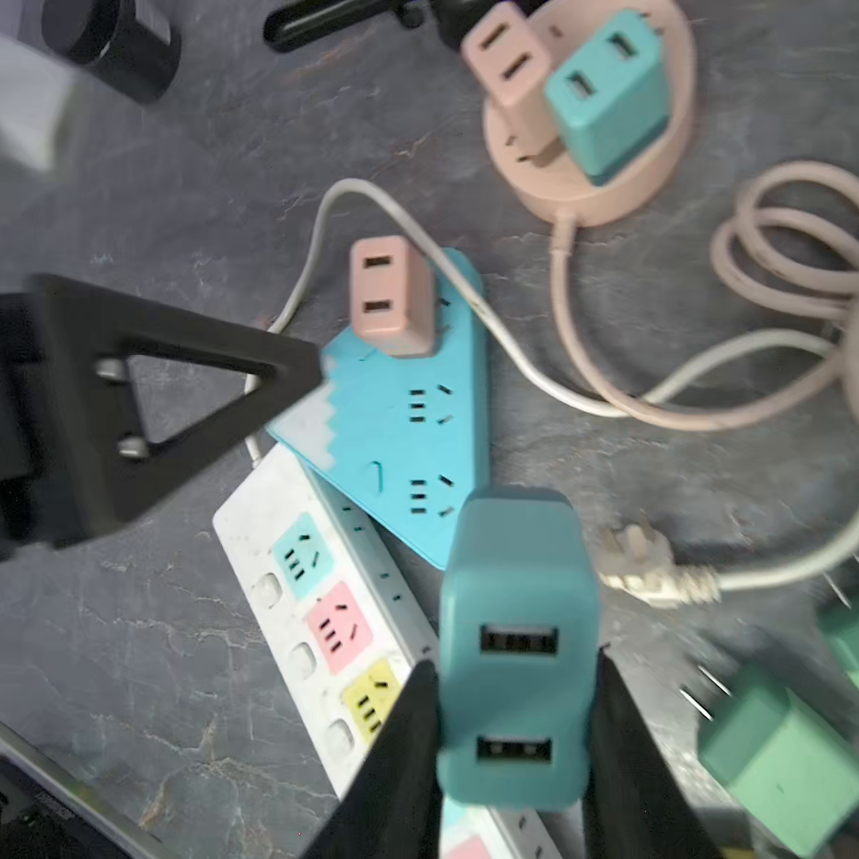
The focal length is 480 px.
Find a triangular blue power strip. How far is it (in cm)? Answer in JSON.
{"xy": [385, 431], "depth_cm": 24.3}
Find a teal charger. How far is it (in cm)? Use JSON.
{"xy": [519, 592], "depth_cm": 7.6}
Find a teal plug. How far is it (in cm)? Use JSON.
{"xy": [610, 87], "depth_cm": 17.8}
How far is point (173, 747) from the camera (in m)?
0.330
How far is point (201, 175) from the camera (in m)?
0.366
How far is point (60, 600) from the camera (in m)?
0.392
